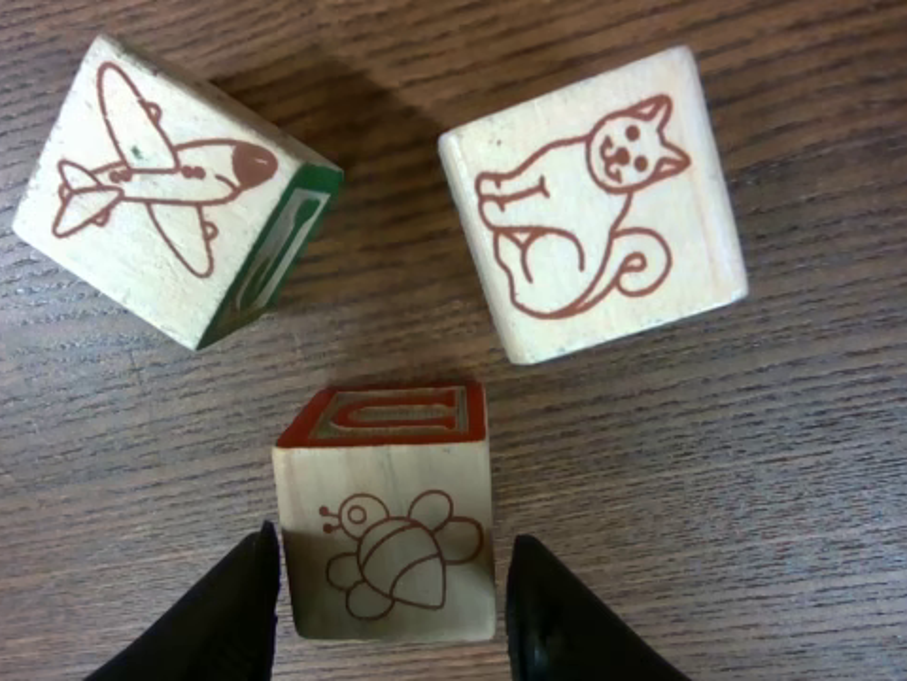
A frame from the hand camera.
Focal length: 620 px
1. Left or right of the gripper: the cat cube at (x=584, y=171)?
right
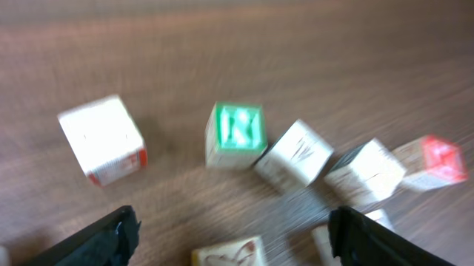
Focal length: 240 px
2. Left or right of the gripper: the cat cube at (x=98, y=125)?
left
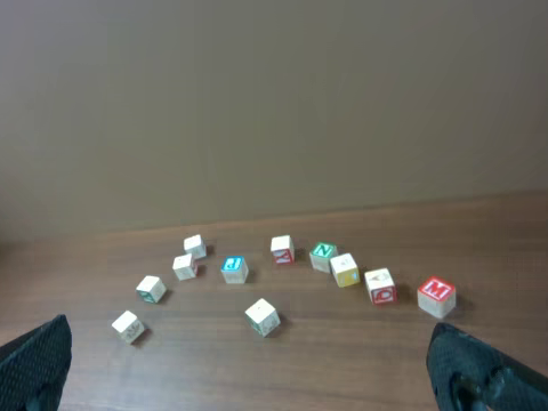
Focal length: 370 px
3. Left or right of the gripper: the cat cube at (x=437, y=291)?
right
